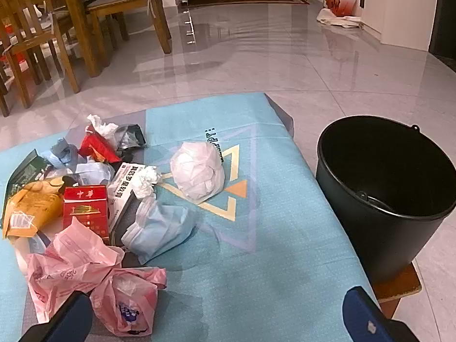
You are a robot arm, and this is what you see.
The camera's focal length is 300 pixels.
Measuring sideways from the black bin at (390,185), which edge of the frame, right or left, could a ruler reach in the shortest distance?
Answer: right
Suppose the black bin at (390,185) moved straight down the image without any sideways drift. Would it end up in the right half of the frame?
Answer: yes
